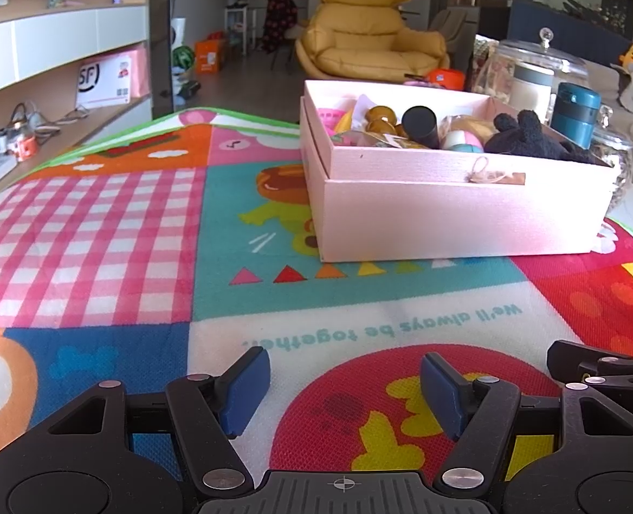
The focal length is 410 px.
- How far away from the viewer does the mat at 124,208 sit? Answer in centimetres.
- 28 cm.
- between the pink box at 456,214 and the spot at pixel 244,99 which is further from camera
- The spot at pixel 244,99.
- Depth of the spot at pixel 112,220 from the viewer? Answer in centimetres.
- 26 cm.
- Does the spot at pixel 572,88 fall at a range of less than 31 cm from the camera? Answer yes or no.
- No.
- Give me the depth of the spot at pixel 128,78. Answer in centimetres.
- 171 cm.
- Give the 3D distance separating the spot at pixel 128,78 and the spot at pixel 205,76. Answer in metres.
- 2.06 m.
